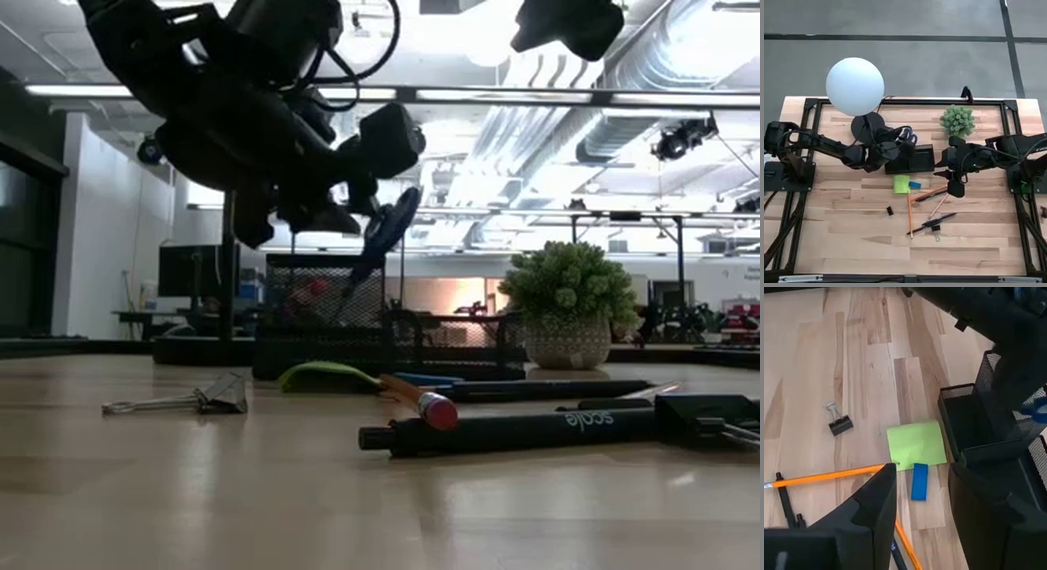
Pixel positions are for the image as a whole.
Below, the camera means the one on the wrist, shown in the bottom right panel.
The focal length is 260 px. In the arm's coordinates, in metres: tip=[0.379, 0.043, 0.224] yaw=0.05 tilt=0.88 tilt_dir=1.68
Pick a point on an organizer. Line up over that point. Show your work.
Organizer: pixel (1015, 460)
Where the gripper would land: (925, 539)
Gap right in the image ≈ 0.127 m
Gap up in the image ≈ 0.100 m
Image right, in the arm's axes = (cos(yaw), sin(yaw)) = (cos(0.05), sin(0.05)) = (0.999, 0.050)
Image up, in the arm's axes = (-sin(yaw), cos(yaw)) = (-0.050, 0.999)
Move = gap right × image right + gap up × image up = 0.127 × (0.999, 0.050) + 0.100 × (-0.050, 0.999) = (0.122, 0.106) m
New position = tip + move = (0.379, 0.043) + (0.122, 0.106) = (0.501, 0.149) m
Distance to move = √(0.122² + 0.106²) = 0.162 m
Lined up before the move (within 0.02 m)? 0.162 ≥ 0.02, so no
